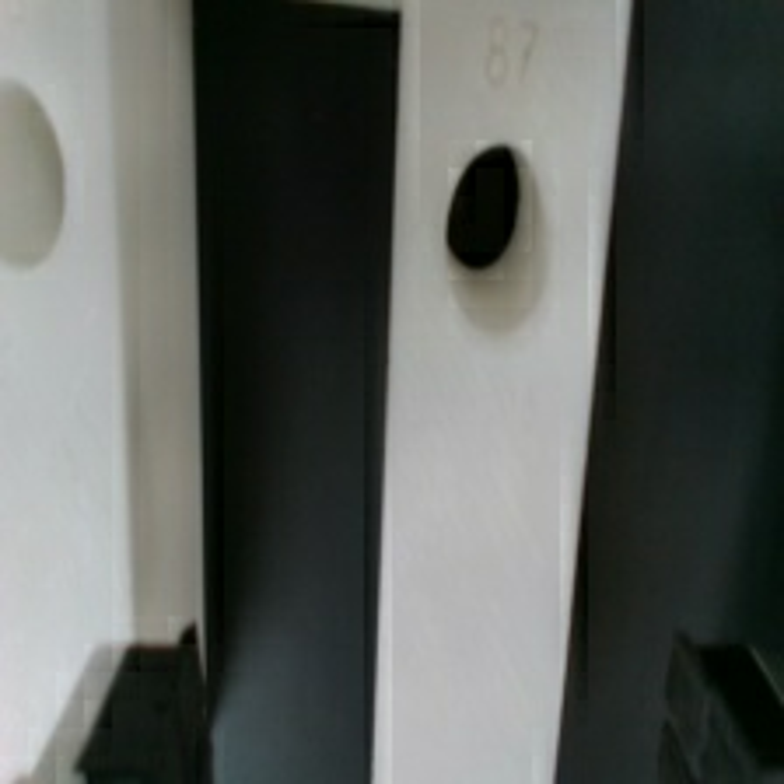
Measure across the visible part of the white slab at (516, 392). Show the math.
Physical size ~ 3.0 cm
Edges: (391, 387), (591, 395)
Apparent size = sqrt((591 - 391)**2 + (395 - 387)**2) = 200 px
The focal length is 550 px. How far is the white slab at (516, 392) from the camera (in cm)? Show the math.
Distance from the camera = focal length * physical size / apparent size = 550 * 3.0 / 200 = 8.2 cm
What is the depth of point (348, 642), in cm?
12.5
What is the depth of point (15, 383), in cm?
8.7
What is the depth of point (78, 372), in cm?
8.7
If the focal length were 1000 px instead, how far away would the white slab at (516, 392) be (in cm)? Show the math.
Distance from the camera = focal length * physical size / apparent size = 1000 * 3.0 / 200 = 15.0 cm
